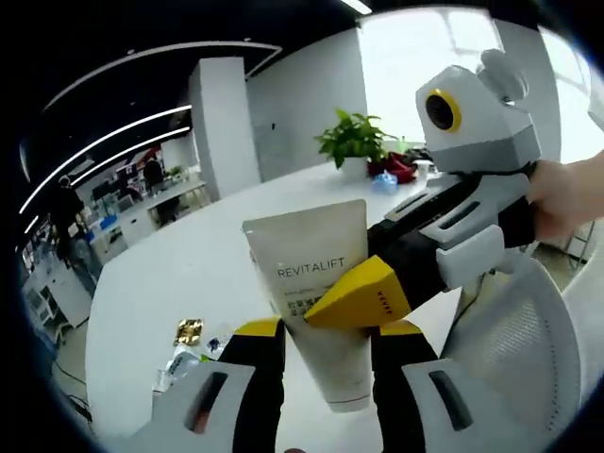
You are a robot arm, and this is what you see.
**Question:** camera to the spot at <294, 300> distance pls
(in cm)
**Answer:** roughly 9.6 centimetres

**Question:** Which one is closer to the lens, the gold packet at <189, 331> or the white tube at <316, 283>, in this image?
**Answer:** the white tube

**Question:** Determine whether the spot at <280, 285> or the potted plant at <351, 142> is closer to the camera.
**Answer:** the spot at <280, 285>

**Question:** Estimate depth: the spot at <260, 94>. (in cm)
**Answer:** roughly 273.4 centimetres

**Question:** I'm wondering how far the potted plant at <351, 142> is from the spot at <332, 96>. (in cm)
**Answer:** roughly 185.1 centimetres

